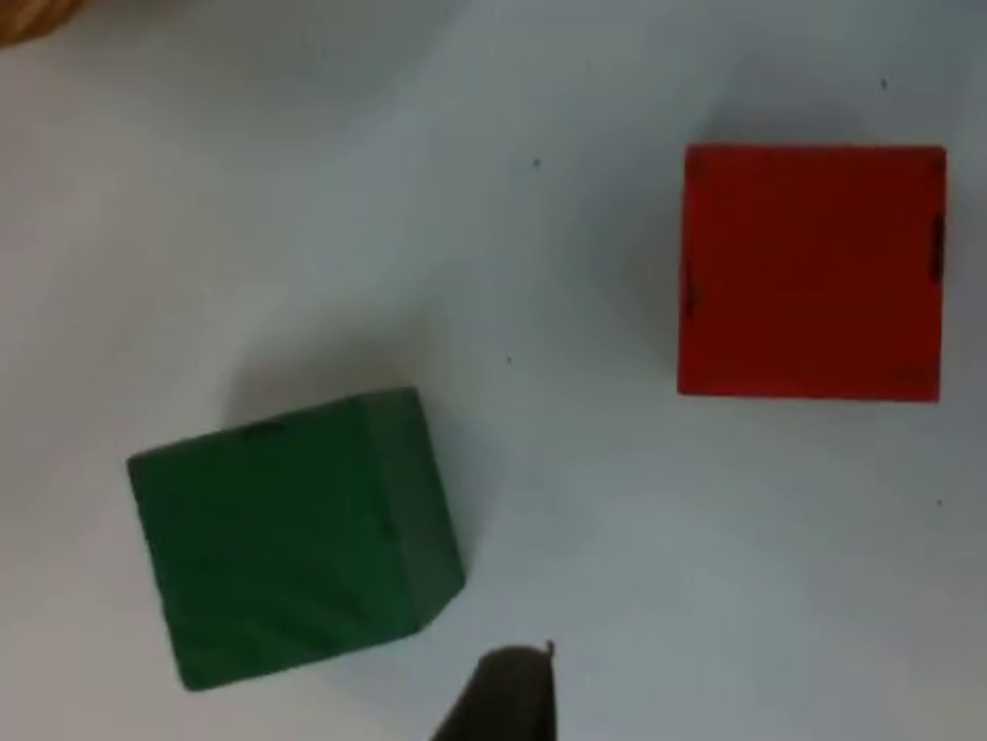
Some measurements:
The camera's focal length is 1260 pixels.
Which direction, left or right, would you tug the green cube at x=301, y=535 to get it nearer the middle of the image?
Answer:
right
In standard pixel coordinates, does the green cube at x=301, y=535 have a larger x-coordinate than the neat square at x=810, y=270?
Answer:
no
